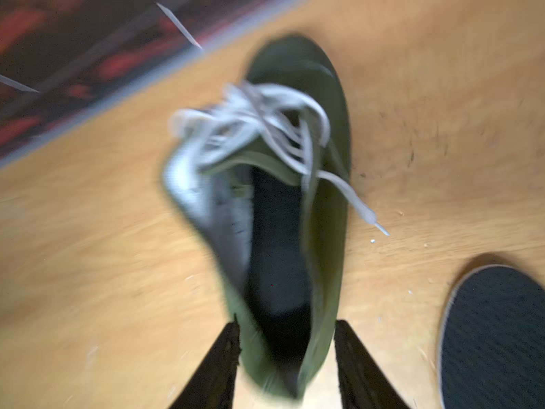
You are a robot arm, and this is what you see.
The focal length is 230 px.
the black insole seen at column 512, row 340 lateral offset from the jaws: right by 15 centimeters
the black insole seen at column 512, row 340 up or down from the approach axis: down
